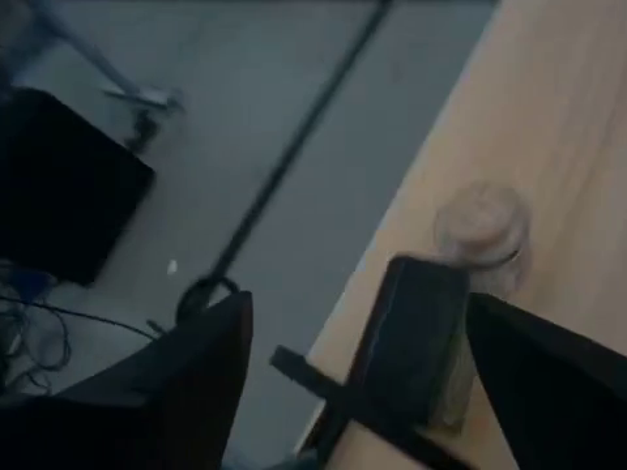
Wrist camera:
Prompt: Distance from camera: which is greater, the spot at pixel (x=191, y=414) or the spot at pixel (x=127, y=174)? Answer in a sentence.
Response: Between the spot at pixel (x=191, y=414) and the spot at pixel (x=127, y=174), the more distant from the lens is the spot at pixel (x=127, y=174).

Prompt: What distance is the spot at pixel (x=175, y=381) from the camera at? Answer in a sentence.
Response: The distance between the lens and the spot at pixel (x=175, y=381) is 0.06 m.

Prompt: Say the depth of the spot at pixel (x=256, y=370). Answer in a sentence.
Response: The camera sees the spot at pixel (x=256, y=370) at a depth of 1.30 m.

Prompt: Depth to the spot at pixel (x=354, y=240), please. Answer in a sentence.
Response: The picture puts the spot at pixel (x=354, y=240) at a depth of 1.35 m.

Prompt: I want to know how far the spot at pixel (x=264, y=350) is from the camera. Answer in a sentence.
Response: In this image, the depth of the spot at pixel (x=264, y=350) is roughly 1.32 m.

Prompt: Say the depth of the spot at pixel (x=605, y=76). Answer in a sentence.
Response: The camera sees the spot at pixel (x=605, y=76) at a depth of 0.24 m.

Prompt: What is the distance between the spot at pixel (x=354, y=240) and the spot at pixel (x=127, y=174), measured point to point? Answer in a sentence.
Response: The segment joining the spot at pixel (x=354, y=240) and the spot at pixel (x=127, y=174) has a length of 1.07 m.

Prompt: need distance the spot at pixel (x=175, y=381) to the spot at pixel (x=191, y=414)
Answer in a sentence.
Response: The distance separating the spot at pixel (x=175, y=381) and the spot at pixel (x=191, y=414) is roughly 0.01 m.

